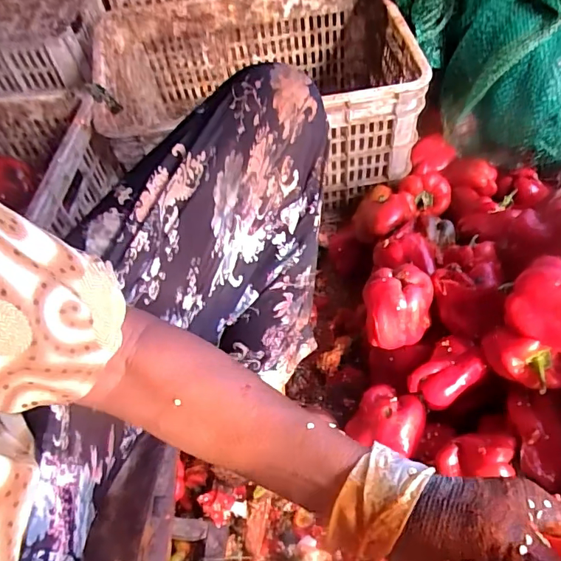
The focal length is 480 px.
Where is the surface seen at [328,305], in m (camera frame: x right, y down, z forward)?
(0.087, 0.048, 0.820)

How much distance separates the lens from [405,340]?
0.621 m

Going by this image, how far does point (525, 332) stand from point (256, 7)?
792 millimetres

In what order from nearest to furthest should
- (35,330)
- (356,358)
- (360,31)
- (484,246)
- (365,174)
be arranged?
(35,330), (484,246), (356,358), (365,174), (360,31)

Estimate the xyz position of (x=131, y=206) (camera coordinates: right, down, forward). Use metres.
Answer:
(-0.120, -0.058, 0.425)

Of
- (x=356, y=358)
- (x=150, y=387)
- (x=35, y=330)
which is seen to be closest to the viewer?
(x=35, y=330)

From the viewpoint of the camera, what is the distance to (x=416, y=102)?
78.7 centimetres

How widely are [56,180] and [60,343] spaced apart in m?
0.474

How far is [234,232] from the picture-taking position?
1.389 ft

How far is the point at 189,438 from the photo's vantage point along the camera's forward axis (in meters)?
0.317

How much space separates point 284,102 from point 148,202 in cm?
14.3

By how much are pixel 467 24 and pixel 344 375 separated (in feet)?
2.028

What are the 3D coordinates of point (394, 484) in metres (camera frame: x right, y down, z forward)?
(0.064, 0.113, 0.253)

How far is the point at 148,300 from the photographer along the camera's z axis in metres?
0.404

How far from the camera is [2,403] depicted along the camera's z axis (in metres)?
0.284

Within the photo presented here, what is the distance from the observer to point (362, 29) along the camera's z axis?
3.356 feet

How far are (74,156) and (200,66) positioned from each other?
461mm

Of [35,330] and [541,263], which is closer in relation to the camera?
[35,330]

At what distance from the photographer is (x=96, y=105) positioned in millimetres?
778

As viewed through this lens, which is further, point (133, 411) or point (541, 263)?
point (541, 263)

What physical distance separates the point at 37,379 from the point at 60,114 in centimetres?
64.1

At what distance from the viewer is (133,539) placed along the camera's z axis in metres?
0.424

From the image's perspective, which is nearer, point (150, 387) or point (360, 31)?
point (150, 387)
